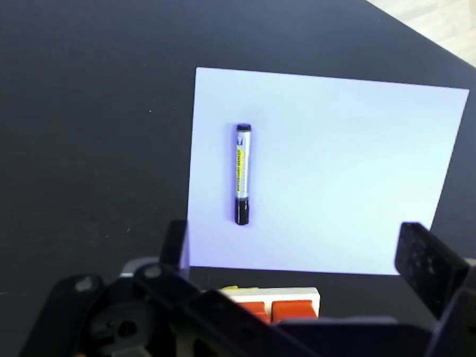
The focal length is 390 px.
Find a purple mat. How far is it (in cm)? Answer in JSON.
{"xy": [337, 158], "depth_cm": 48.6}
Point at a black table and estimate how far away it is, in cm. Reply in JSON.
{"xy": [41, 132], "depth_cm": 45.6}
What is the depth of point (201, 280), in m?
0.54
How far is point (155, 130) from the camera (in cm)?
46.2
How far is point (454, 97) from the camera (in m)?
0.47
